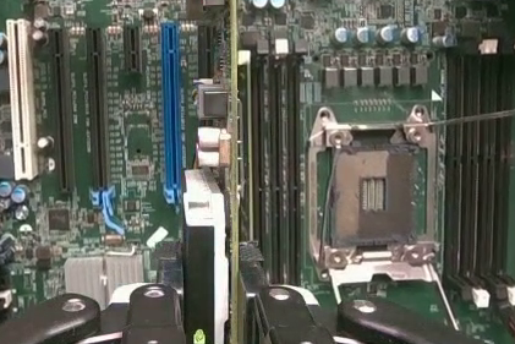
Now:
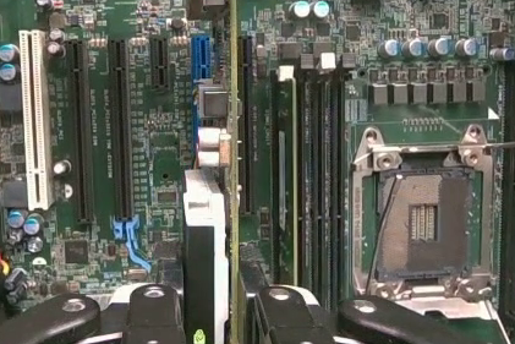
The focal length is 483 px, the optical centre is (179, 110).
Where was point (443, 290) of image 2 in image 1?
[390, 255]
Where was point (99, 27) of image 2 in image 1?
[79, 17]
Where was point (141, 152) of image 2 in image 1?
[116, 129]
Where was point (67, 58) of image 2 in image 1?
[50, 44]
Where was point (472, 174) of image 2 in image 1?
[417, 150]
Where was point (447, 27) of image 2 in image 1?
[393, 17]
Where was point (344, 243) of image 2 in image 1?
[301, 212]
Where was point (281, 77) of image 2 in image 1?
[240, 61]
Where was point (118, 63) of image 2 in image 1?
[94, 48]
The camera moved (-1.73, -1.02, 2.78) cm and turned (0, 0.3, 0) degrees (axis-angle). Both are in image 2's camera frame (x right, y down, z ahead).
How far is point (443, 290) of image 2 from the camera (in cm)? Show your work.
Same point in image 1: (390, 255)
Lens distortion: small
Without the rotation = (390, 255) rotated by (0, -0.3, 0) degrees = (387, 255)
Parallax in x = 387 − 443 = -56 px
Pixels from centre = 387 − 179 = 208 px
Depth = (focal length × move right − pixels from centre × move ahead) ÷ parallax = (483 × (-1.73) − 208 × 2.78) ÷ (-56) = (-835.59 − 578.24) ÷ (-56) = -1413.83 ÷ (-56) = 25.2 cm
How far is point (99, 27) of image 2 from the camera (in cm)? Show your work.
Same point in image 1: (79, 17)
Lens distortion: small
Without the rotation = (79, 17) rotated by (0, -0.3, 0) degrees = (76, 17)
Parallax in x = 76 − 99 = -23 px
Pixels from centre = 76 − 179 = -103 px
Depth = (focal length × move right − pixels from centre × move ahead) ÷ parallax = (483 × (-1.73) − (-103) × 2.78) ÷ (-23) = (-835.59 − (-286.34)) ÷ (-23) = -549.25 ÷ (-23) = 23.9 cm
